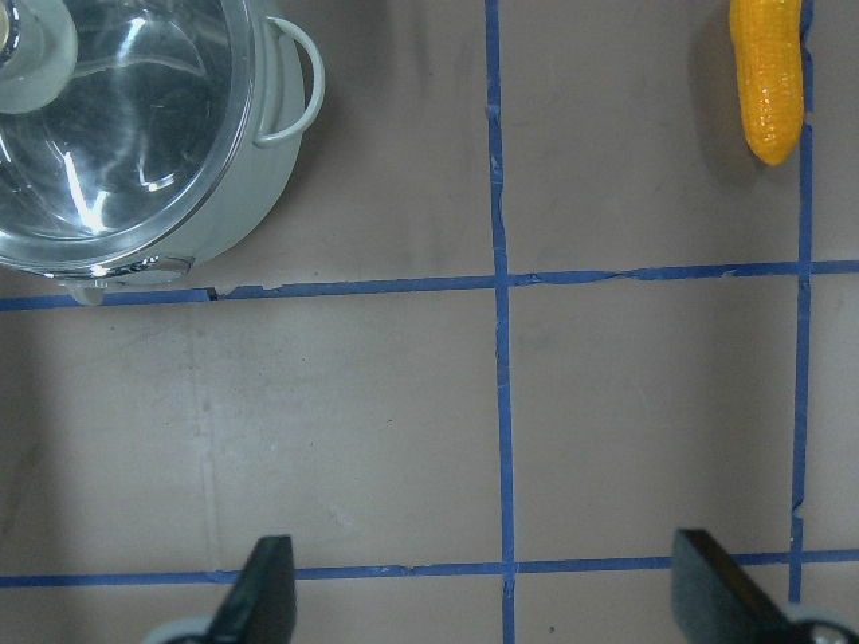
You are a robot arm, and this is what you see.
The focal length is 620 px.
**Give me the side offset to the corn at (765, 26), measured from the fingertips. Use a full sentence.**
The horizontal offset in the image from the tool tip to the corn at (765, 26) is 219 mm right.

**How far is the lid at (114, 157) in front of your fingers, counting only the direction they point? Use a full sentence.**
The fingertips would come level with the lid at (114, 157) after a forward move of 247 mm.

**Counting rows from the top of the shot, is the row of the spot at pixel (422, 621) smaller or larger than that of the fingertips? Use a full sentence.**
The row number is larger for the spot at pixel (422, 621).

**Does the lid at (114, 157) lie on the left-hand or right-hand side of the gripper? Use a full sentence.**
Relative to my fingers, the lid at (114, 157) is on my left.

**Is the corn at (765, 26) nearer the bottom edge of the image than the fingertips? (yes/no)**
No.

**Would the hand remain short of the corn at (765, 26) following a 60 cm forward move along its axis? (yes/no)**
no

